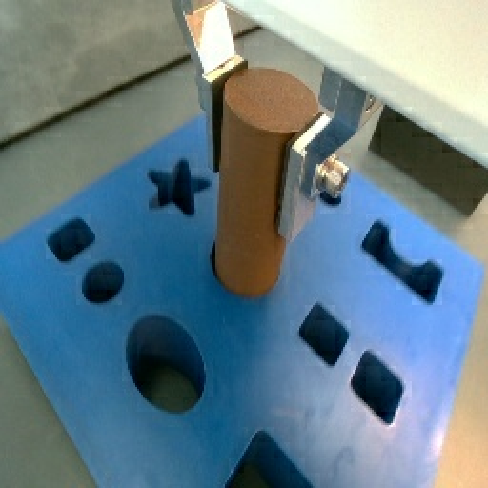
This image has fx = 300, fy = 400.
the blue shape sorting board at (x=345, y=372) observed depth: 15.5 cm.
